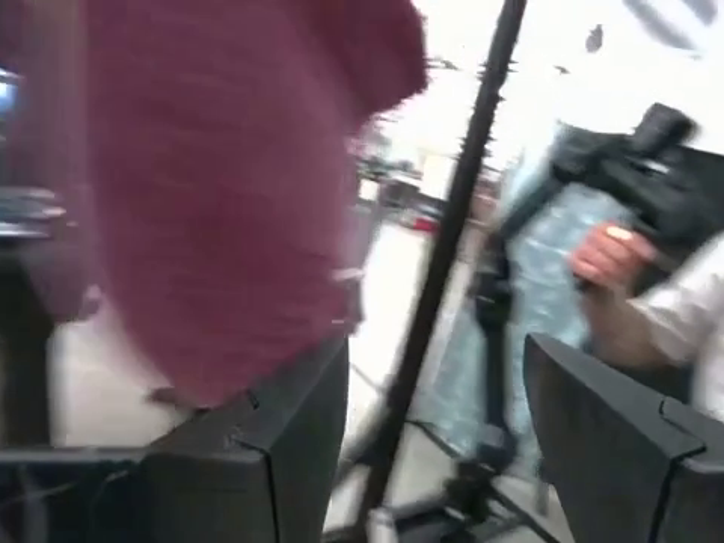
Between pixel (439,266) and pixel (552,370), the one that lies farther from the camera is pixel (439,266).
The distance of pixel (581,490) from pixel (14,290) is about 45.3 cm.
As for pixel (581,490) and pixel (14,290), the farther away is pixel (14,290).
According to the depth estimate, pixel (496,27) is 48.5 cm from the camera.
